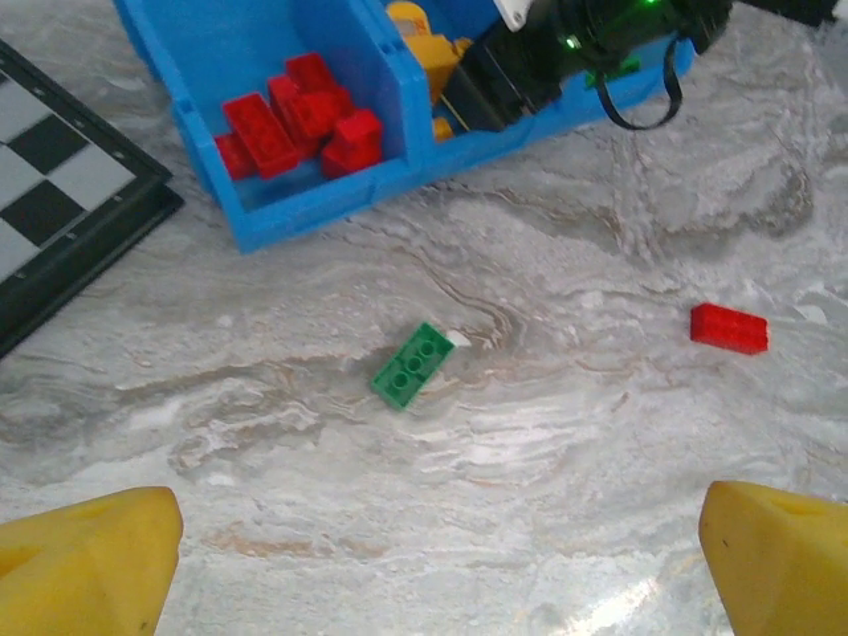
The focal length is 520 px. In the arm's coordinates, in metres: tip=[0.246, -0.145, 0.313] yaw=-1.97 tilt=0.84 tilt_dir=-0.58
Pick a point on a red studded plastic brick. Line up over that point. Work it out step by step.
Red studded plastic brick: pixel (722, 327)
Going straight down, the gripper lands at: (355, 523)
Gap right in the picture ~ 0.314 m
Gap up in the picture ~ 0.159 m
Picture right, in the arm's axes = (cos(yaw), sin(yaw)) = (cos(-1.97), sin(-1.97)) = (-0.389, -0.921)
Picture up, in the arm's axes = (-sin(yaw), cos(yaw)) = (0.921, -0.389)
Move = gap right * picture right + gap up * picture up = 0.314 * (-0.389, -0.921) + 0.159 * (0.921, -0.389) = (0.024, -0.351) m
New position = tip + move = (0.246, -0.145) + (0.024, -0.351) = (0.270, -0.496) m
Distance to move = sqrt(0.024**2 + (-0.351)**2) = 0.352 m
Lined up before moving (within 0.02 m)? 0.352 >= 0.02, so no
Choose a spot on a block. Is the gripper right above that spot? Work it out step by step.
Block: pixel (425, 351)
Going straight down, the gripper lands at: (355, 523)
Gap right in the picture ~ 0.047 m
Gap up in the picture ~ 0.123 m
Picture right, in the arm's axes = (cos(yaw), sin(yaw)) = (cos(-1.97), sin(-1.97)) = (-0.389, -0.921)
Picture up, in the arm's axes = (-sin(yaw), cos(yaw)) = (0.921, -0.389)
Move = gap right * picture right + gap up * picture up = 0.047 * (-0.389, -0.921) + 0.123 * (0.921, -0.389) = (0.095, -0.091) m
New position = tip + move = (0.246, -0.145) + (0.095, -0.091) = (0.341, -0.236) m
Distance to move = sqrt(0.095**2 + (-0.091)**2) = 0.132 m
Lined up (within 0.02 m)? 0.132 >= 0.02, so no
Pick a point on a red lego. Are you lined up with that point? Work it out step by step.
Red lego: pixel (240, 164)
Going straight down, the gripper lands at: (355, 523)
Gap right in the picture ~ -0.107 m
Gap up in the picture ~ 0.265 m
Picture right, in the arm's axes = (cos(yaw), sin(yaw)) = (cos(-1.97), sin(-1.97)) = (-0.389, -0.921)
Picture up, in the arm's axes = (-sin(yaw), cos(yaw)) = (0.921, -0.389)
Move = gap right * picture right + gap up * picture up = -0.107 * (-0.389, -0.921) + 0.265 * (0.921, -0.389) = (0.286, -0.005) m
New position = tip + move = (0.246, -0.145) + (0.286, -0.005) = (0.532, -0.150) m
Distance to move = sqrt(0.286**2 + (-0.005)**2) = 0.286 m
Lined up (within 0.02 m)? 0.286 >= 0.02, so no
